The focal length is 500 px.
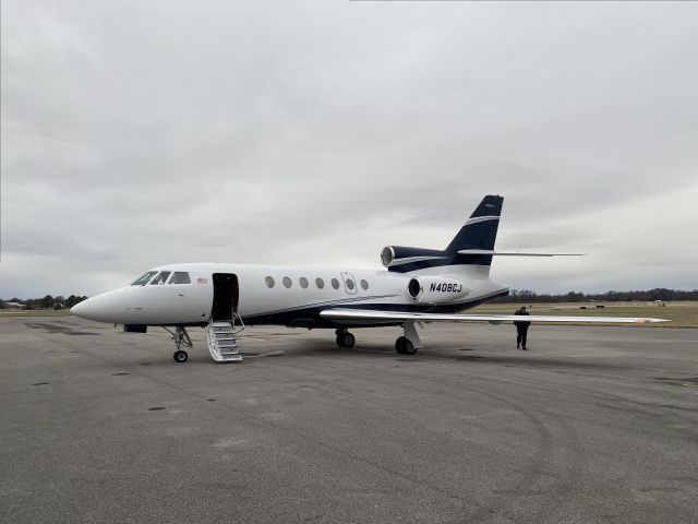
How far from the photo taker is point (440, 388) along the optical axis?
10477 mm

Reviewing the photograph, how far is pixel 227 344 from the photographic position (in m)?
15.6

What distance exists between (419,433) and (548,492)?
2302mm

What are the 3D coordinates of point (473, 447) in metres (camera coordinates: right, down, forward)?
(1.51, 2.24, 6.09)

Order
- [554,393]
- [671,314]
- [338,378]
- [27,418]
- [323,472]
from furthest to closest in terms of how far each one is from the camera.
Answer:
[671,314]
[338,378]
[554,393]
[27,418]
[323,472]

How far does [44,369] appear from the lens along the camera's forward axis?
14.2m

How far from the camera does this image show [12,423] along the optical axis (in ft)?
24.7

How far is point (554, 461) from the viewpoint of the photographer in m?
5.55

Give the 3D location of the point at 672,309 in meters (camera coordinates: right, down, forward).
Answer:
(45.70, 6.71, 71.19)

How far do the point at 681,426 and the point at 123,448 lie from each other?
298 inches

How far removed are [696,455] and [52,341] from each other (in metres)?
28.0

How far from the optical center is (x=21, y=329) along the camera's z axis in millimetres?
38750

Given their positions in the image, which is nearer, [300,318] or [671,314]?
[300,318]

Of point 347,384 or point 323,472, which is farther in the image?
point 347,384

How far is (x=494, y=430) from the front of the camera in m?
6.90

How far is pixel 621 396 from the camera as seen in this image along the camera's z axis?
9562 mm

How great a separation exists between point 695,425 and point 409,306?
1440cm

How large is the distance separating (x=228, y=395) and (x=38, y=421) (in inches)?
123

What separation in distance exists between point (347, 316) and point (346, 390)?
26.6 feet

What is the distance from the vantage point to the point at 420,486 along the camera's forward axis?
475cm

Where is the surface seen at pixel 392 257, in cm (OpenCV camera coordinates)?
(191, -22, 2233)

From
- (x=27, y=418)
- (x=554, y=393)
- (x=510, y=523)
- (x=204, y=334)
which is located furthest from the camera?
(x=204, y=334)

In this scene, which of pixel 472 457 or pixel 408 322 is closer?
pixel 472 457
